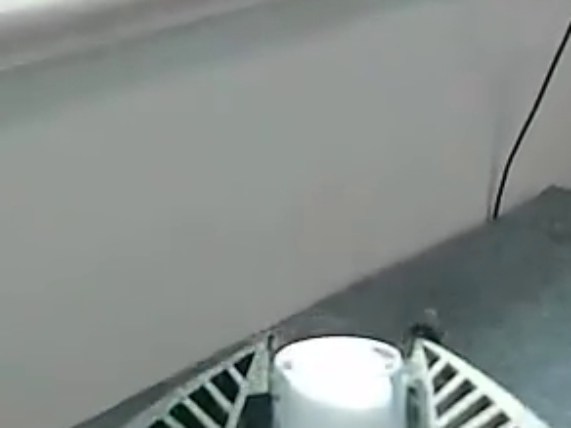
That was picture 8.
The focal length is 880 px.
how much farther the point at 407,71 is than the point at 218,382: 48.1cm.
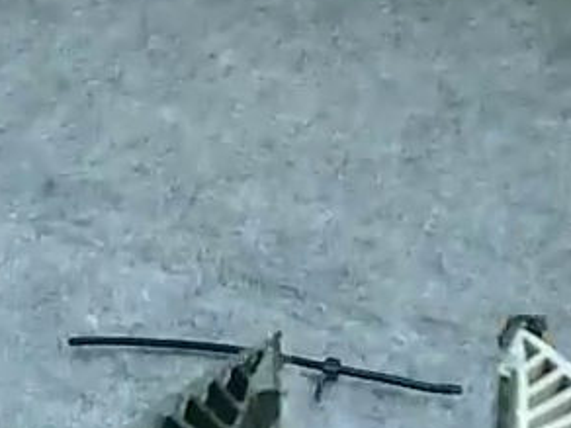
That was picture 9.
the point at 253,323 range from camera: 24.8cm.
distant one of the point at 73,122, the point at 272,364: The point at 73,122.
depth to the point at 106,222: 27.6cm.
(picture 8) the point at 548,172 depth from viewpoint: 75.3cm.
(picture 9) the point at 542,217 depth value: 25.2cm.
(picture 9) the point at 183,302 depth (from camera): 25.5cm.
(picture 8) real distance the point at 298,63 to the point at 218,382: 43.6cm.
